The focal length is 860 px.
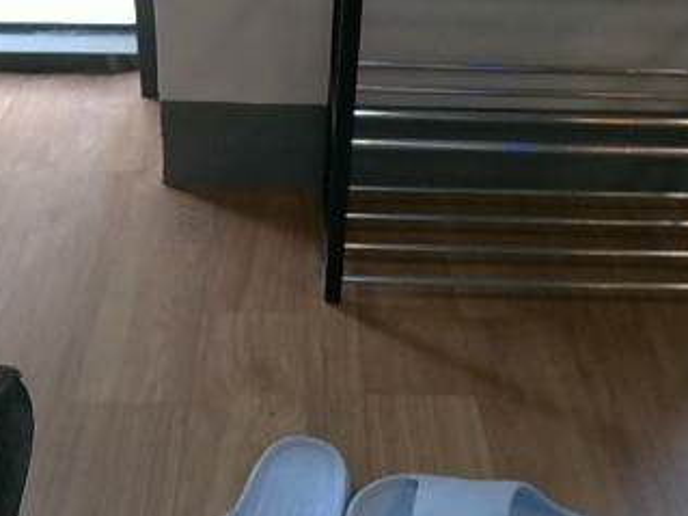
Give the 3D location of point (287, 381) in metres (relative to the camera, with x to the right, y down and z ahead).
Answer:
(-0.053, 0.113, 0.805)

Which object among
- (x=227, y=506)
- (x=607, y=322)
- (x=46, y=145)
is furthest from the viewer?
(x=46, y=145)

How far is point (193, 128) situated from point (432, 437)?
1.515 ft

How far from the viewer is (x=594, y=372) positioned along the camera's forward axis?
2.742ft

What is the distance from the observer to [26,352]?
0.82m

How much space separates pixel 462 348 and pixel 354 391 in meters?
0.12

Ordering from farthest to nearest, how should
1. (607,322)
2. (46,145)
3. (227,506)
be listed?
1. (46,145)
2. (607,322)
3. (227,506)

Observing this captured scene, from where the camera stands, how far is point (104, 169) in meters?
1.11

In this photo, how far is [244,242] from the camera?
97.5cm

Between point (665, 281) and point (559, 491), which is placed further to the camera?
point (665, 281)

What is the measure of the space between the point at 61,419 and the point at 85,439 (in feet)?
0.11

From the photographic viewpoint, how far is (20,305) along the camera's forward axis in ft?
2.87

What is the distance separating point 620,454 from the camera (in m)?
0.76

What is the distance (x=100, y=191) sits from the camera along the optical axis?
106.4cm

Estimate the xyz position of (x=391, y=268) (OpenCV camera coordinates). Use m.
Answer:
(0.051, 0.011, 0.943)

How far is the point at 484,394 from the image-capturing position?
2.641 ft

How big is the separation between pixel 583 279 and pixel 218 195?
0.44m

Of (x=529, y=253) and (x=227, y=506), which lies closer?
(x=227, y=506)

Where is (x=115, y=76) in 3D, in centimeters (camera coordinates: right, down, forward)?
(-36.7, -29.1, 135.2)

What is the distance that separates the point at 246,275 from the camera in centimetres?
92.6

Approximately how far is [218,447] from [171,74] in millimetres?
419

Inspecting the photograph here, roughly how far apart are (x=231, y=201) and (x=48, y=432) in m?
0.40
